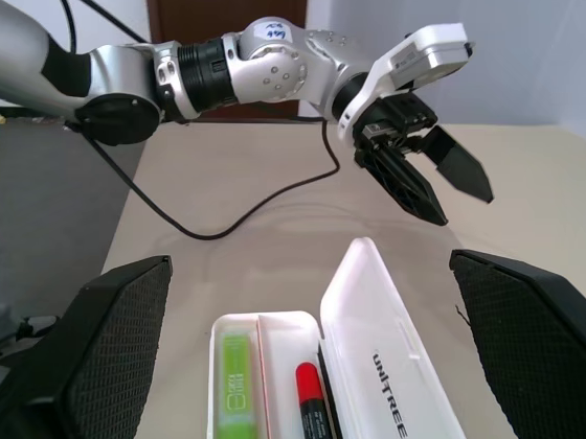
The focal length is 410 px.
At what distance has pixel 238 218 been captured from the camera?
46.0cm

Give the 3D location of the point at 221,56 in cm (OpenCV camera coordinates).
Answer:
(-5.8, -13.0, 33.2)

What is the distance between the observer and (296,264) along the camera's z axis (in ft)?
1.325

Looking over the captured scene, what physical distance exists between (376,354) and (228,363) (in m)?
0.111

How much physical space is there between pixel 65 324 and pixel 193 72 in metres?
0.304

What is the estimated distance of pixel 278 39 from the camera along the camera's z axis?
0.324 metres

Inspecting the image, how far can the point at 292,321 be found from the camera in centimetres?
33.1

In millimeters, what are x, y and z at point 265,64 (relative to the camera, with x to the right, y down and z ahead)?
(-22, -123, 328)

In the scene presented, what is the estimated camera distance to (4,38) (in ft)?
0.869

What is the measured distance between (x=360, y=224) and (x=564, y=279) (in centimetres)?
39.6

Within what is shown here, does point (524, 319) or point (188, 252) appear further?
point (188, 252)

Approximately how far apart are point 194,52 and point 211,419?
27.7 centimetres

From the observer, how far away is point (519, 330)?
0.247 feet

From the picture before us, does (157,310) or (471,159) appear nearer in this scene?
(157,310)

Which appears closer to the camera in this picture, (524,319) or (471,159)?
(524,319)

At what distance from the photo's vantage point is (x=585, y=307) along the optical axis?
0.223 ft

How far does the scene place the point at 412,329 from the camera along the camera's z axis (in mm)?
218

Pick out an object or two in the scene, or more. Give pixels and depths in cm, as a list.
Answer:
- open case (387,378): 23.5 cm
